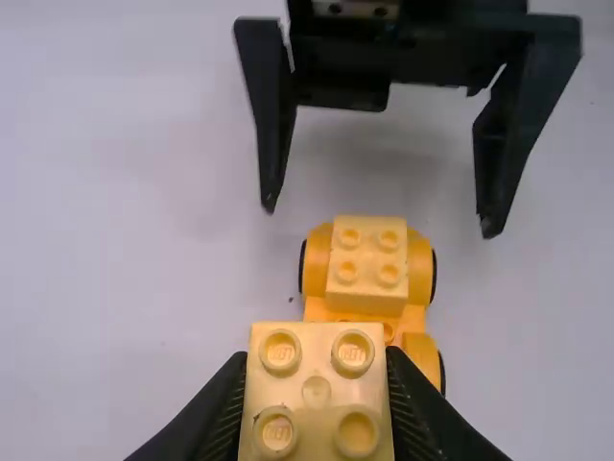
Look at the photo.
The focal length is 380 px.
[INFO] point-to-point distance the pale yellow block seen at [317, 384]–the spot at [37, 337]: 0.17 metres
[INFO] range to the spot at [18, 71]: 0.32 metres
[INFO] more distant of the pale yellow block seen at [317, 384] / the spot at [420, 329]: the spot at [420, 329]
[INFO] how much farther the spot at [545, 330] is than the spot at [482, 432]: 0.02 metres
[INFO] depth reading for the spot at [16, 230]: 0.22 metres
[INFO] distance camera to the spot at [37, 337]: 0.18 metres
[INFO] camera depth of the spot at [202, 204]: 0.23 metres
